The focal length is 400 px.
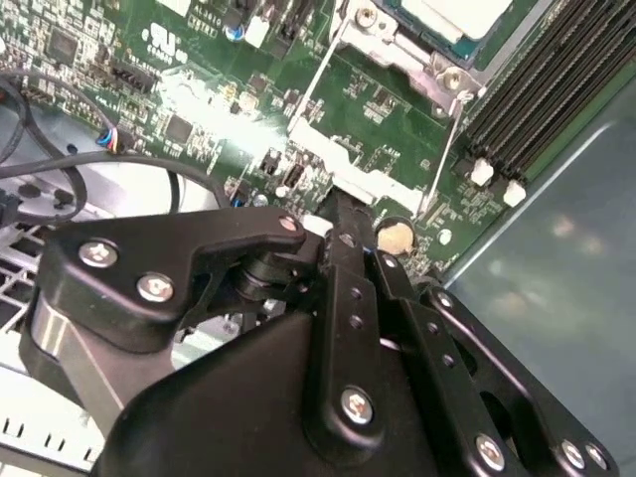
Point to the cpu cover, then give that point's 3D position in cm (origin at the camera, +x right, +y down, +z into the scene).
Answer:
(392, 43), at (3.1, -8.0, 16.2)

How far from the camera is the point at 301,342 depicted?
0.260 ft

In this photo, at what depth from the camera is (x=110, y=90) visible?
0.181 meters

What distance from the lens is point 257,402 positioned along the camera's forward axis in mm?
62

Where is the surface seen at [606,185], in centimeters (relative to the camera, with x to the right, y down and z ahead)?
(13.4, -2.4, 18.0)

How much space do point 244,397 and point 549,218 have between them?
190 millimetres

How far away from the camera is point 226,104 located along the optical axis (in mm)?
183

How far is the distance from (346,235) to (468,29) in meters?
0.100

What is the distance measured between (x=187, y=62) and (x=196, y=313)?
5.04 inches

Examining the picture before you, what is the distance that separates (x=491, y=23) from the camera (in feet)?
0.510

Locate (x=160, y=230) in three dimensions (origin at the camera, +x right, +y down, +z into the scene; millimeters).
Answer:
(-33, -1, 84)

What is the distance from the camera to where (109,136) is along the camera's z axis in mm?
173

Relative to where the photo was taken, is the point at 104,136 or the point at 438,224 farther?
the point at 438,224

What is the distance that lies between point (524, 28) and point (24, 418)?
276 millimetres

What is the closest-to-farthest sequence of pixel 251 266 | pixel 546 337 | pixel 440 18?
pixel 251 266 < pixel 440 18 < pixel 546 337

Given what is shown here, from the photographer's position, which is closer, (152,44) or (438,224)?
(152,44)

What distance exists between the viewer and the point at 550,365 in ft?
0.854

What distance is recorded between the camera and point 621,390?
0.884 ft
